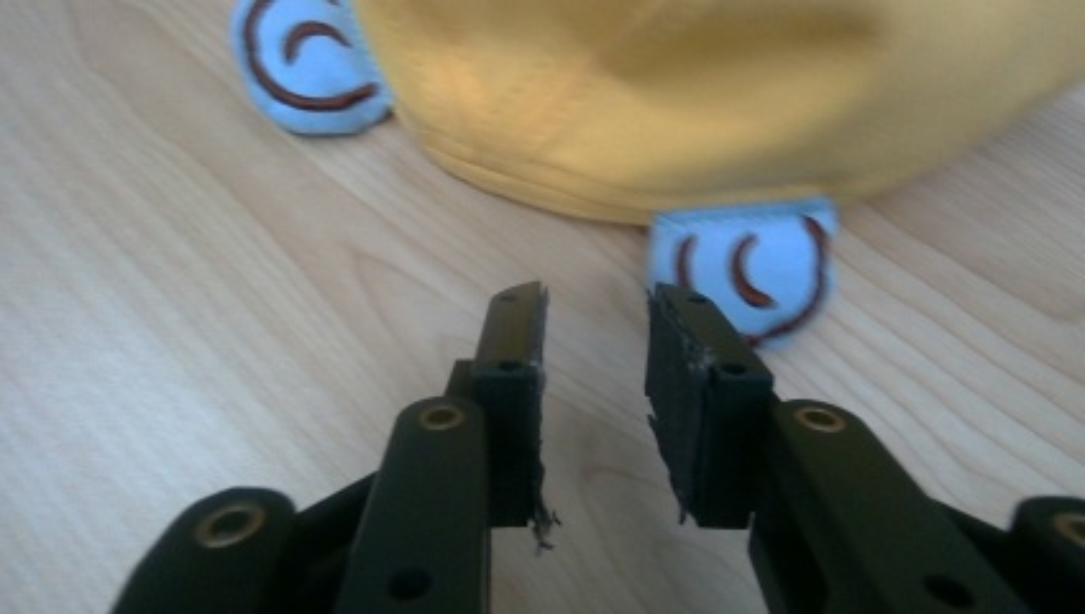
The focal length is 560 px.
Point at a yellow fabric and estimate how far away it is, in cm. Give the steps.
Pixel: (615, 108)
Edge pixels: (397, 111), (1022, 111)
Size in the image = 1022 - 397 = 625 px
Physical size ≈ 14.3 cm
Depth = focal length × physical size / size in the image = 560 × 14.3 / 625 = 12.8 cm
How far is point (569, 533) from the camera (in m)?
0.120
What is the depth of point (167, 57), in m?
0.159
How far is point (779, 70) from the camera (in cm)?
10.8
